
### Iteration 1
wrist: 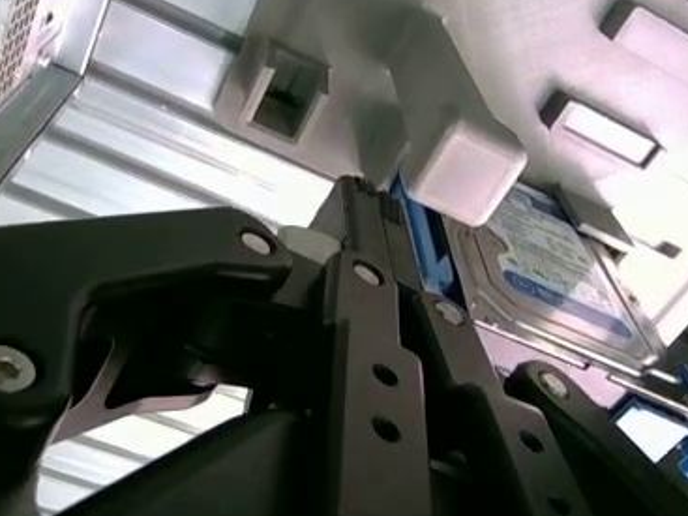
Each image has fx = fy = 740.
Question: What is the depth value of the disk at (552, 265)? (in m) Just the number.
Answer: 0.303

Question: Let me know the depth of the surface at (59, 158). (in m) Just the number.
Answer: 0.369

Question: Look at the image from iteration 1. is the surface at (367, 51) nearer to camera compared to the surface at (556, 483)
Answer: No.

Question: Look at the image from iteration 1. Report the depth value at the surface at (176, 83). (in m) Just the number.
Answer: 0.351


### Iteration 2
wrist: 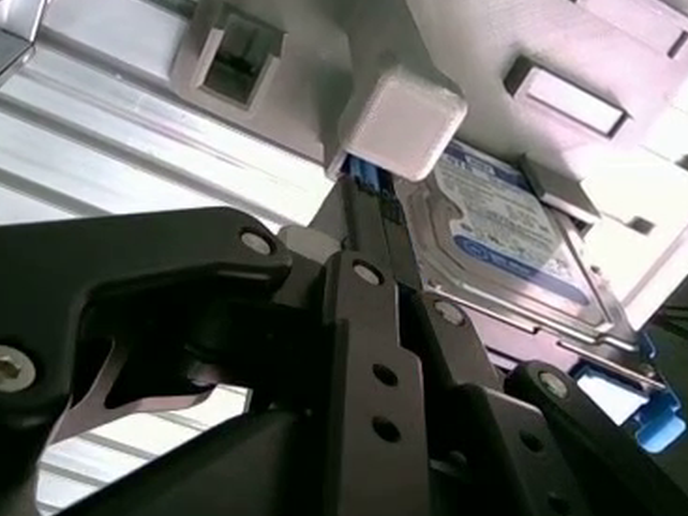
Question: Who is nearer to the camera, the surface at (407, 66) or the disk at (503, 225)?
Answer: surface at (407, 66)

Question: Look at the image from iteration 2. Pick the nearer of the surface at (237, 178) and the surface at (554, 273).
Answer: surface at (554, 273)

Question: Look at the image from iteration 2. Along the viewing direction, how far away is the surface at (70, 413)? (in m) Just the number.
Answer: 0.095

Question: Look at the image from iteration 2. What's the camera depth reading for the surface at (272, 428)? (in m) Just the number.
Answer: 0.087

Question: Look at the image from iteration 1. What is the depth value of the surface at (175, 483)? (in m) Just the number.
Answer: 0.073

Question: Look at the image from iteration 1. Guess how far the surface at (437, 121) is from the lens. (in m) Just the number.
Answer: 0.226

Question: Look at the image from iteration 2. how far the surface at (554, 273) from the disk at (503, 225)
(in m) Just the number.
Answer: 0.028

